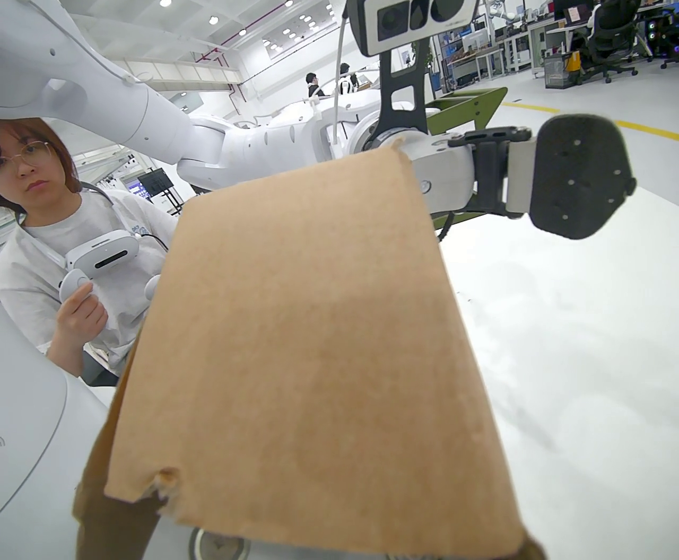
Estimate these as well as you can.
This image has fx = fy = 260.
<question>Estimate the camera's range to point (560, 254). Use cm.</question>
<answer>35.5 cm from the camera.</answer>
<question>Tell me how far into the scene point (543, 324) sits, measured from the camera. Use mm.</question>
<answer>The depth is 293 mm.</answer>
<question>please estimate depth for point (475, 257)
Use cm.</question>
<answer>The depth is 43.3 cm.</answer>
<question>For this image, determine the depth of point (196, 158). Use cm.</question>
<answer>The depth is 37.7 cm.</answer>
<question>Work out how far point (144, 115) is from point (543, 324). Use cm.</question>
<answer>That's roughly 56.4 cm.</answer>
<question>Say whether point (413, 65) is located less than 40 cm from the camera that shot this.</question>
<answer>yes</answer>
